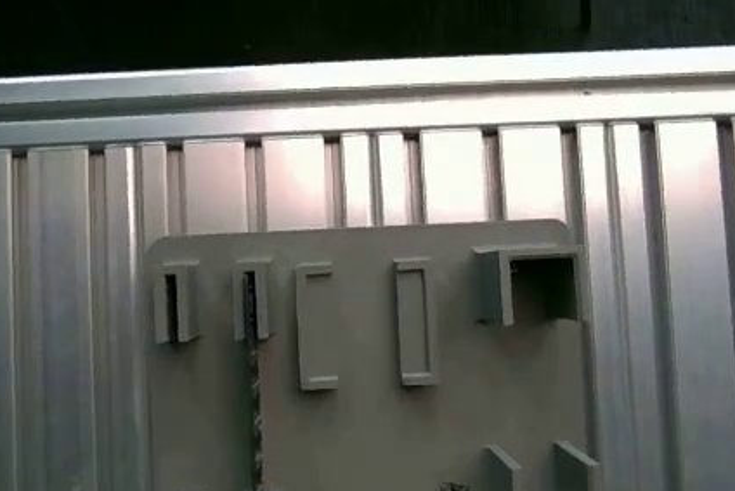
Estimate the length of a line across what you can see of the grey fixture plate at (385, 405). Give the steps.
Actual span ≈ 21.1 cm
Edges: (152, 442), (587, 422)
Apparent span = √((587 - 152)² + (442 - 422)²) = 435 px
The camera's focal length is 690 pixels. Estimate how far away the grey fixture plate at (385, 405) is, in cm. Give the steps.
Distance = focal length × actual span / apparent span = 690 × 21.1 / 435 = 33.5 cm
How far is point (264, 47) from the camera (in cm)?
115.3
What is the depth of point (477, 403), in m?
0.33
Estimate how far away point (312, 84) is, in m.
0.35
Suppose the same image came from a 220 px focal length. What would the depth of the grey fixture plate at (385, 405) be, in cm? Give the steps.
Distance = focal length × actual span / apparent span = 220 × 21.1 / 435 = 10.7 cm
